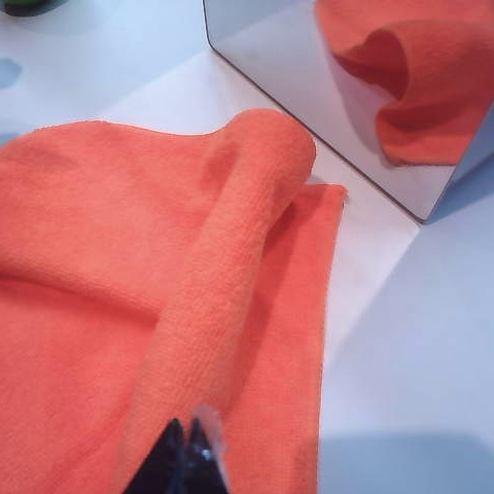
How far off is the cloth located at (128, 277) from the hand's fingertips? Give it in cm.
15.0
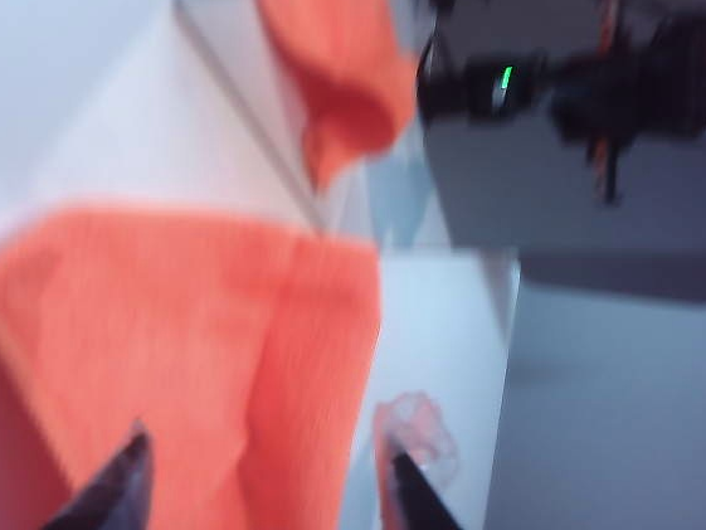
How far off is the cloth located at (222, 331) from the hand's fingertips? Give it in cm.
15.9
